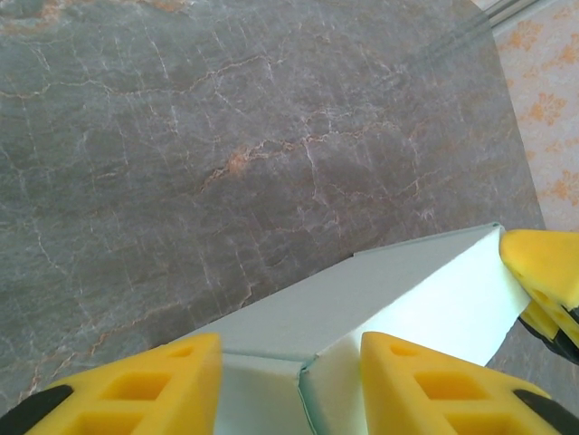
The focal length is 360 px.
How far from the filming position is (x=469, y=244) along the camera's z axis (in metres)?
0.16

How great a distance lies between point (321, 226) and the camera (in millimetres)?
244

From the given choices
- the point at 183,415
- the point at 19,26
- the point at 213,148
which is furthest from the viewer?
the point at 213,148

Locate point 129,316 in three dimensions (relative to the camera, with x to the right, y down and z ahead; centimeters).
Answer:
(-6.9, 4.3, 15.6)

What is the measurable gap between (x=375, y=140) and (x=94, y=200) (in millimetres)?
232

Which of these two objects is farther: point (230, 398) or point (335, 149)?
point (335, 149)

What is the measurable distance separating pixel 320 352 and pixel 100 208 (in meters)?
0.12

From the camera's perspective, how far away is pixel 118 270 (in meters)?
0.16

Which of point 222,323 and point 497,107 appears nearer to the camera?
point 222,323

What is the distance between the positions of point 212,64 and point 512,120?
21.72 inches

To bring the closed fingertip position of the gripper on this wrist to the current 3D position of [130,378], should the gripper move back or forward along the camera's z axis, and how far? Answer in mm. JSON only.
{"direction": "back", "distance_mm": 22}

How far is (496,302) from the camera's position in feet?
0.50

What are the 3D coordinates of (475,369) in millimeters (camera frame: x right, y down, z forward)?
(38, 30, 70)

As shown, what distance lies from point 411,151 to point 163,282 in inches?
10.58

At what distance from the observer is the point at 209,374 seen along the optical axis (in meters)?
0.08

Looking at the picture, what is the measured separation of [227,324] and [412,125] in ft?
0.96

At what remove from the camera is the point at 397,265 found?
0.551 feet

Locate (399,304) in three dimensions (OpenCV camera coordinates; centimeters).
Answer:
(3.7, 2.8, 11.4)

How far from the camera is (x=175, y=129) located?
0.19m

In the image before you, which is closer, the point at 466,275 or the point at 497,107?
the point at 466,275

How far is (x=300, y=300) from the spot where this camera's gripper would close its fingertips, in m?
0.07

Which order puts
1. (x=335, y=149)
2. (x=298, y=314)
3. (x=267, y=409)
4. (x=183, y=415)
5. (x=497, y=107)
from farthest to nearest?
(x=497, y=107)
(x=335, y=149)
(x=298, y=314)
(x=267, y=409)
(x=183, y=415)

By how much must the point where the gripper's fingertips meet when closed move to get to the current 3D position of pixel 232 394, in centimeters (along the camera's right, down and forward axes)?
(-1.6, 1.5, 0.6)

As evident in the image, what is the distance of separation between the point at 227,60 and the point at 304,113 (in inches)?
2.59

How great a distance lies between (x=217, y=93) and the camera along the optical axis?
215mm

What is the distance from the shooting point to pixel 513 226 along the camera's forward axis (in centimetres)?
47.1

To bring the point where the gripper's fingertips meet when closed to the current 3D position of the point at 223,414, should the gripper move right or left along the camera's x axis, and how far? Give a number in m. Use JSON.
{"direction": "left", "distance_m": 0.019}
